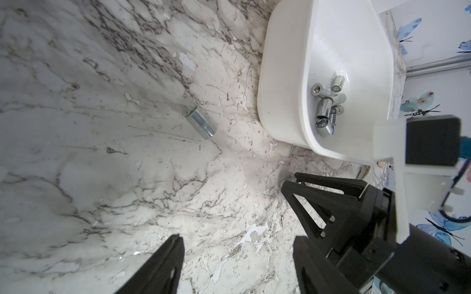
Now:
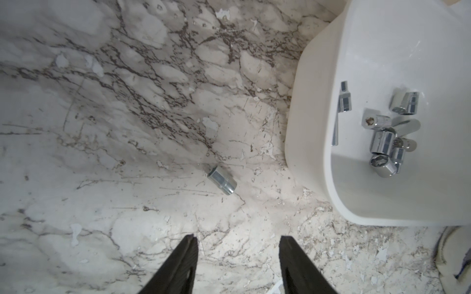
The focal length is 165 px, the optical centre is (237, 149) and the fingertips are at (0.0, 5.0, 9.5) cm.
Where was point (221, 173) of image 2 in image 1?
[201, 114]
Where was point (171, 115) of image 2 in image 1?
[142, 40]
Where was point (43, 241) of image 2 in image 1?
out of view
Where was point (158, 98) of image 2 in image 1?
[125, 14]
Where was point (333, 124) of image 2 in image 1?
[308, 67]
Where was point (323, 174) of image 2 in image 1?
[300, 114]
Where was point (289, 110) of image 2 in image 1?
[260, 66]
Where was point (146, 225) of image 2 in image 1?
[111, 171]
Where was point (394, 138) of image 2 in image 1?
[331, 105]
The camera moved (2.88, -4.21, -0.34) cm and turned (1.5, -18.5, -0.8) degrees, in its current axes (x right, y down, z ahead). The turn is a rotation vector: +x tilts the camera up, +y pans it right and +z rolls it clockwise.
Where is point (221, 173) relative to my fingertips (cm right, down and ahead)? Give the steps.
Match in image 1: (201, 114)
Lens distortion: small
Without the rotation = (201, 114) rotated by (-1.5, 18.5, 0.8) degrees = (255, 119)
Disparity in y = 119 − 173 = -54 px
Pixels from centre = 119 − 149 = -30 px
Depth = (focal length × move down − pixels from centre × move ahead) / disparity = (165 × (-4.21) − (-30) × (-0.34)) / (-54) = (-694.65 − 10.2) / (-54) = -704.85 / (-54) = 13.1 cm
Right of the camera = (x − centre x) × depth / focal length = (221 − 237) × 13.1 / 165 = -1.3 cm
Down from the camera = (y − centre y) × depth / focal length = (173 − 149) × 13.1 / 165 = 1.9 cm
Offset = (right, down, depth) − fingertips = (-1.3, 1.9, 13.1) − (0.0, 5.0, 9.5) = (-1.3, -3.1, 3.6) cm
Between the fingers? no
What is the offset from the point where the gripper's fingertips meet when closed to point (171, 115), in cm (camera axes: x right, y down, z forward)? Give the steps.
Match in image 1: (142, 40)
Lens distortion: small
Without the rotation = (142, 40) rotated by (-1.5, 18.5, 0.8) degrees = (206, 57)
Disparity in y = 57 − 115 = -58 px
Pixels from centre = 57 − 149 = -92 px
Depth = (focal length × move down − pixels from centre × move ahead) / disparity = (165 × (-4.21) − (-92) × (-0.34)) / (-58) = (-694.65 − 31.28) / (-58) = -725.93 / (-58) = 12.5 cm
Right of the camera ≈ -5.0 cm
Down from the camera ≈ -2.4 cm
Offset = (right, down, depth) − fingertips = (-5.0, -2.4, 12.5) − (0.0, 5.0, 9.5) = (-5.0, -7.4, 3.0) cm
Between the fingers? no
